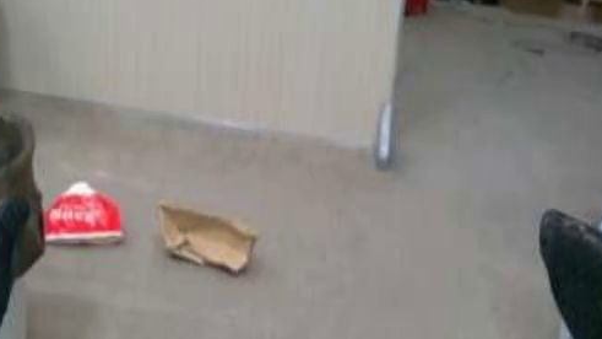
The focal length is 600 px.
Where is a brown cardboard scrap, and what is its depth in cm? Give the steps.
Position in the image: (207, 240)
Edge pixels: (161, 227), (252, 251)
Size in the image = sqrt((252 - 161)^2 + (251 - 227)^2) = 94 px
True size ≈ 18.5 cm
Depth = focal length * true size / size in the image = 600 * 18.5 / 94 = 118.1 cm
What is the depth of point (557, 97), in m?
2.445
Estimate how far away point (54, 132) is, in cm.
163.6
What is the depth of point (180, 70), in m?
1.773
